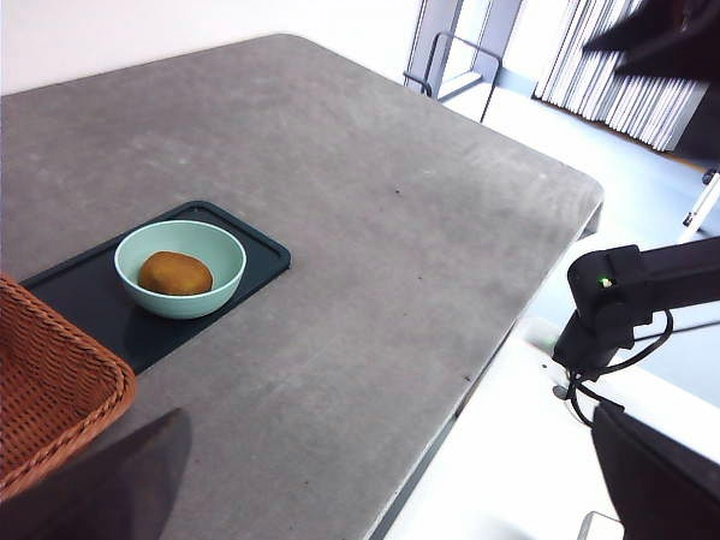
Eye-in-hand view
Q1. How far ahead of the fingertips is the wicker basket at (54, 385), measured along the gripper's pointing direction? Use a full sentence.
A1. Looking down the gripper's axis, the fingertips are behind the wicker basket by 29.1 cm.

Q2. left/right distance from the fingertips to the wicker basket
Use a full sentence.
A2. The side-to-side move that centers the gripper on the wicker basket is 28.1 cm to the left.

